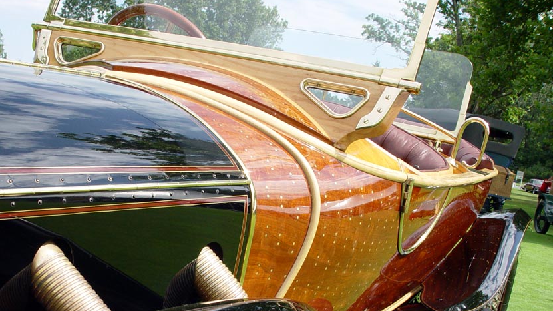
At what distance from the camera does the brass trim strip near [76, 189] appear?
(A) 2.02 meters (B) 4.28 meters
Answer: A
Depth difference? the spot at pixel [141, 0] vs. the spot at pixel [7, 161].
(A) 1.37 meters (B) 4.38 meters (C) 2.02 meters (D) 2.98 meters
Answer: A
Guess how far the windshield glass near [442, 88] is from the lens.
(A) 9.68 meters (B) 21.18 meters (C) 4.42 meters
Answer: C
